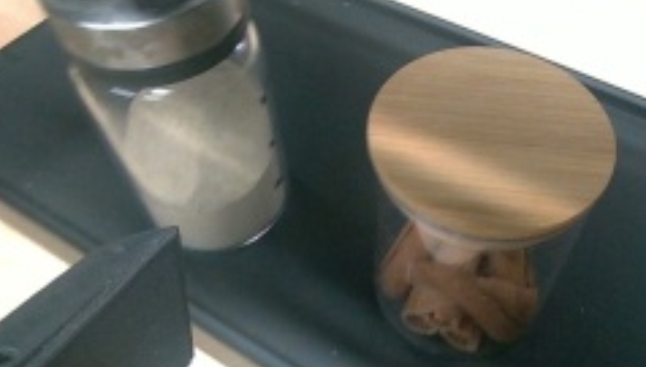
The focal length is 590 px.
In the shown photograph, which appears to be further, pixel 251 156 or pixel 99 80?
pixel 251 156

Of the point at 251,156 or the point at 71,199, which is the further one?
the point at 71,199

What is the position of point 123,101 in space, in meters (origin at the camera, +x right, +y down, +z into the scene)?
(-0.055, -0.023, 0.176)

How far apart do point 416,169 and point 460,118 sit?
0.069 ft

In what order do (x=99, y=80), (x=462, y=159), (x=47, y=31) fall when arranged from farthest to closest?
(x=47, y=31), (x=99, y=80), (x=462, y=159)

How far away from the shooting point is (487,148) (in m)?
0.15

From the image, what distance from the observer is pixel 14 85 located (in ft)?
0.99

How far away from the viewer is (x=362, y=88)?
0.28 meters

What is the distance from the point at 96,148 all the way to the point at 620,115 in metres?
0.24

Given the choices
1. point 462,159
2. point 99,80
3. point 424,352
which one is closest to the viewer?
point 462,159

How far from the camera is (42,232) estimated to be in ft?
0.85

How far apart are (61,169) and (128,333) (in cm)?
20.7

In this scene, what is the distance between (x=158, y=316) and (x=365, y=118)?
0.20 m

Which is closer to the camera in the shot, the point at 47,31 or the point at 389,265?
the point at 389,265

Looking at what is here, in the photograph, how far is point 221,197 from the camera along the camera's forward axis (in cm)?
21.2

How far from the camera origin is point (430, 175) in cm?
14.5

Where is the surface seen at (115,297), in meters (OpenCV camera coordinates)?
(-0.026, 0.014, 0.078)

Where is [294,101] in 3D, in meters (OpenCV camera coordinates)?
(-0.012, -0.038, 0.283)

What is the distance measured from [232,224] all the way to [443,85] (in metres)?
0.10

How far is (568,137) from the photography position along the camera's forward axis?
148 mm

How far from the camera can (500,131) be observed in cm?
15.2

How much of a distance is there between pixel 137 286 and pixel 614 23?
0.32m

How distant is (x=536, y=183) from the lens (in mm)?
141
